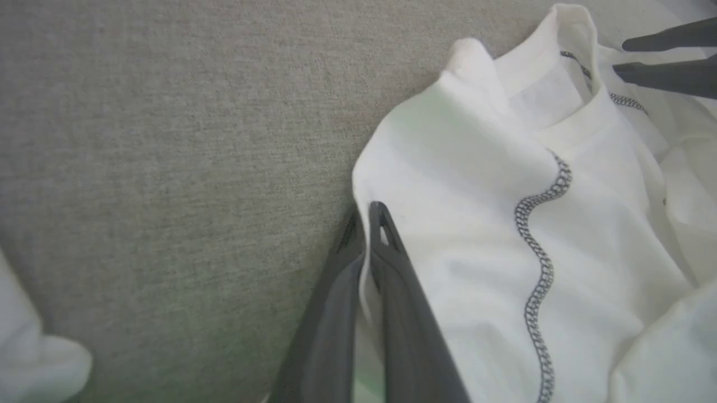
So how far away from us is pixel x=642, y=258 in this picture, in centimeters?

14.3

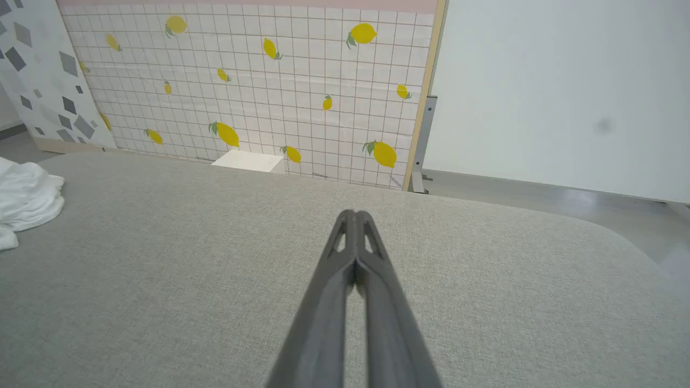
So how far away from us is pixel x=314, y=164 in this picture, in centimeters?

99.3

